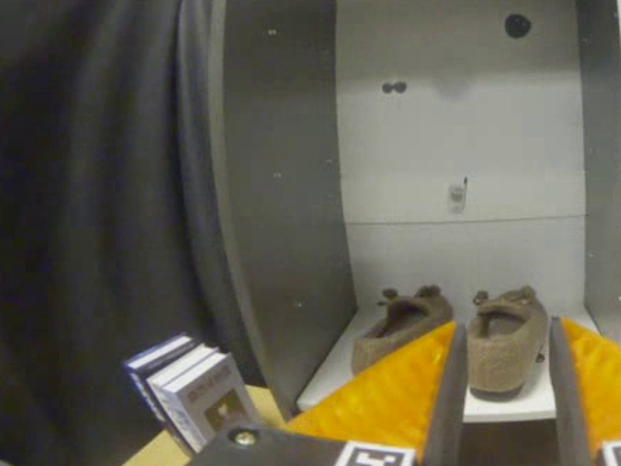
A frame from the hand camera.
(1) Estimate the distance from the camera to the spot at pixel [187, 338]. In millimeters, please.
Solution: 782
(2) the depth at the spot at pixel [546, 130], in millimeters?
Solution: 538
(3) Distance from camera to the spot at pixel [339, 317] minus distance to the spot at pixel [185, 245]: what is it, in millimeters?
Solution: -471
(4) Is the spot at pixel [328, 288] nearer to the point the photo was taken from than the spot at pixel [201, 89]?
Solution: yep
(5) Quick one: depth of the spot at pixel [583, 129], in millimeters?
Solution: 508
